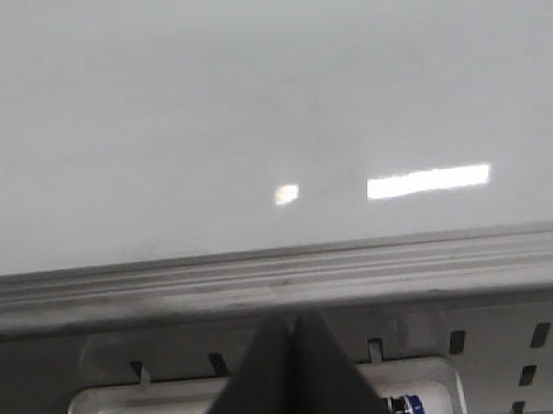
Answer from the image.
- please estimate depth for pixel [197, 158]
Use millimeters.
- About 192 millimeters from the camera.
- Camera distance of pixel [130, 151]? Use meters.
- I'd estimate 0.194 meters.
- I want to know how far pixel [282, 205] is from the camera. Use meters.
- It's about 0.189 meters away.
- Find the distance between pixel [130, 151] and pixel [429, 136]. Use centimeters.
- ~9.1 centimeters
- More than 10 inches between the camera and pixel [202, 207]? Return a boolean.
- false
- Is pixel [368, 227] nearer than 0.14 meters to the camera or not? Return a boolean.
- false
